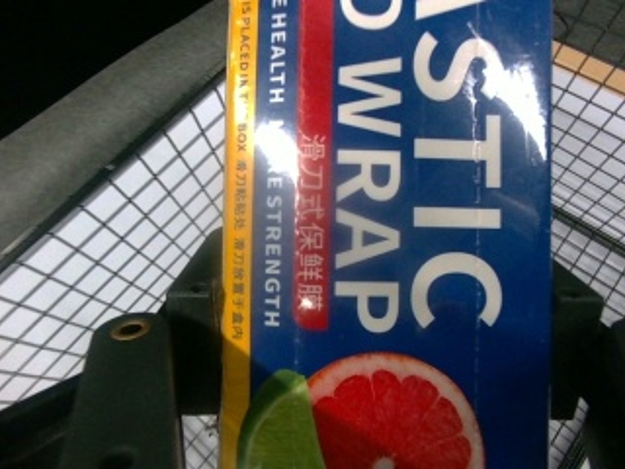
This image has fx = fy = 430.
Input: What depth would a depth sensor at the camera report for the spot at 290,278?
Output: About 2.3 inches.
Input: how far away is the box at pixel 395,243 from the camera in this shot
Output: About 2.3 inches.
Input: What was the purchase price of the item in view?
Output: The price cannot be determined from the photo.
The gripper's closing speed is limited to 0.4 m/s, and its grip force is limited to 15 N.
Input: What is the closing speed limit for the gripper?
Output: 0.4 m/s
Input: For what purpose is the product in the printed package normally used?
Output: It is normally used to cover or wrap food to keep it fresh.
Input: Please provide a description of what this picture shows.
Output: A blue box of plastic food wrap printed with citrus fruit is seen close up between dark gripper parts, with a white surface under a dark wire grid behind it.
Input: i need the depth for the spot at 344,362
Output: About 2.4 inches.
